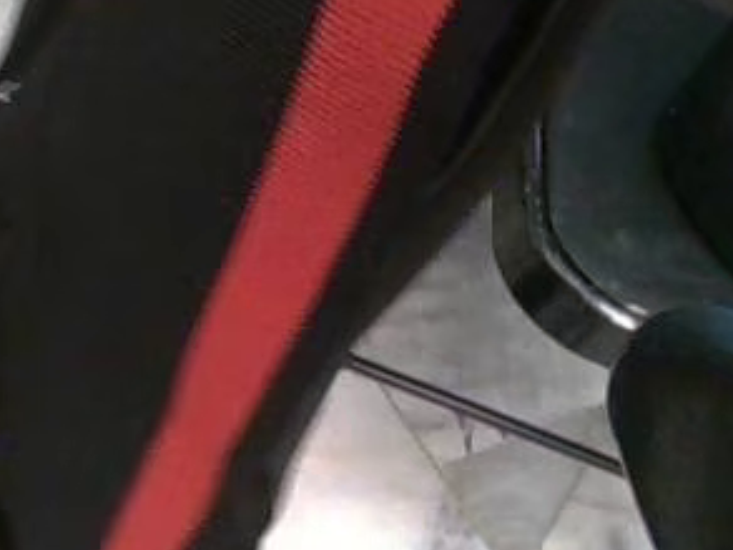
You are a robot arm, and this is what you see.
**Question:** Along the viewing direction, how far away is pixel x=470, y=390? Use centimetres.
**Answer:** 107.1 centimetres

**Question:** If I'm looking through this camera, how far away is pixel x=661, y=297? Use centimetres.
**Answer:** 65.2 centimetres

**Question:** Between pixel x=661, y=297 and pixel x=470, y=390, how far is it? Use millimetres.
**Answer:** 438 millimetres

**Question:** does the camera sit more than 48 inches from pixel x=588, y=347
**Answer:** No

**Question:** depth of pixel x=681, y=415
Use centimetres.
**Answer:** 9.6 centimetres

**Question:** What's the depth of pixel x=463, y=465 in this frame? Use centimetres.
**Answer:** 96.4 centimetres

